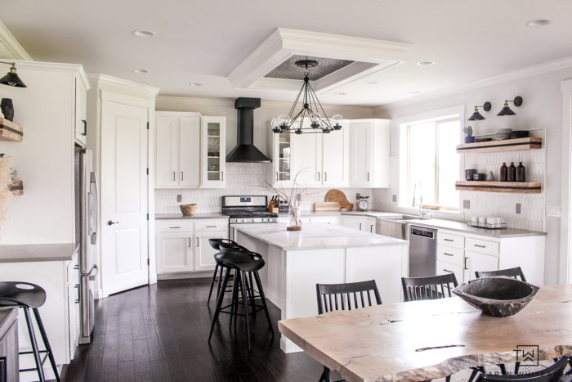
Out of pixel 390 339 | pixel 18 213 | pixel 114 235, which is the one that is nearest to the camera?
pixel 390 339

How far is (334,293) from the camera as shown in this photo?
8.70ft

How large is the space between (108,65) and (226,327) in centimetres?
307

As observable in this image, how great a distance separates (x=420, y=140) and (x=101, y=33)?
4.92m

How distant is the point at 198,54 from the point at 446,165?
12.8ft

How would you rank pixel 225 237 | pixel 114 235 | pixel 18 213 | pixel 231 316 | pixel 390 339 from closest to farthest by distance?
pixel 390 339
pixel 18 213
pixel 231 316
pixel 114 235
pixel 225 237

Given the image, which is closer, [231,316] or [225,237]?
[231,316]

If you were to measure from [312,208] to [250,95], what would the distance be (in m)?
2.25

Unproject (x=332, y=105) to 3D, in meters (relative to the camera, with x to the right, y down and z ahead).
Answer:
(0.80, -1.48, 7.52)

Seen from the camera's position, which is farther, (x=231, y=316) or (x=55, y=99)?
(x=231, y=316)

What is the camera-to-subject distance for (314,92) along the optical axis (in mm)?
5438

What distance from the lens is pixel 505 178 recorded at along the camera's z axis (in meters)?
5.01

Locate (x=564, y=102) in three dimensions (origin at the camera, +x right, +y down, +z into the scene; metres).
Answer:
(2.85, -0.90, 4.48)

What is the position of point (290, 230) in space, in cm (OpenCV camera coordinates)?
(5, 42, 463)

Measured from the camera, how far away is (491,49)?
4156 mm

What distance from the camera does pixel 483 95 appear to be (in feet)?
18.0

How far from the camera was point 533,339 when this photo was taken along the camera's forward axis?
1980mm

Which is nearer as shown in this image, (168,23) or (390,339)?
(390,339)

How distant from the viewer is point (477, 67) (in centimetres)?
481

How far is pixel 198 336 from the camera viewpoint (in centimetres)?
404

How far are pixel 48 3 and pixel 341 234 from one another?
315 cm

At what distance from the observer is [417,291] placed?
9.25ft

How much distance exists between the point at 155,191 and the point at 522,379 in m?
5.95
